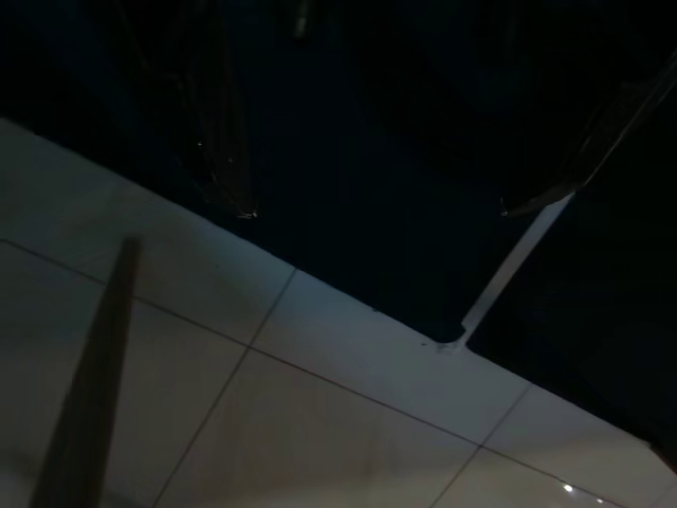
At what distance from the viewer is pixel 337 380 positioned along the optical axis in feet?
2.78

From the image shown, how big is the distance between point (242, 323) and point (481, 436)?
610 mm

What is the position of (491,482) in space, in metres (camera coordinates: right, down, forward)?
(0.370, 0.539, 1.030)

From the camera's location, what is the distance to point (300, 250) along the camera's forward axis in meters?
0.74

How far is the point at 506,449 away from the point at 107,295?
91.4cm

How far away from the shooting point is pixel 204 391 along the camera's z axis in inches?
32.15

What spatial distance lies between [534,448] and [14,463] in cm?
112.3

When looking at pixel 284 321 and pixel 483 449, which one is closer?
pixel 284 321

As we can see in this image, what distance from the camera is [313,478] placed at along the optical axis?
937 millimetres

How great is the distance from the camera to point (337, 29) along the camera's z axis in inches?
24.25

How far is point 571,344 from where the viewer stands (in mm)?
900

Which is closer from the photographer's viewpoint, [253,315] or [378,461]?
[253,315]

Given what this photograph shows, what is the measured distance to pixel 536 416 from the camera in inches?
37.98

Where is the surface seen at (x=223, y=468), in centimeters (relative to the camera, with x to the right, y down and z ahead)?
(-25.1, 43.9, 89.3)

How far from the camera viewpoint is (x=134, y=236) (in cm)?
68.5

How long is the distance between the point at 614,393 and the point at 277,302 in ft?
2.67

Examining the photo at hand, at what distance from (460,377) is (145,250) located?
2.175 feet

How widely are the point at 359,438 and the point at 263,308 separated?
0.38 meters

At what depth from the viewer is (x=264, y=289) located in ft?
2.48

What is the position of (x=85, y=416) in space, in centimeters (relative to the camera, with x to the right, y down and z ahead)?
(-22.7, 13.6, 36.8)
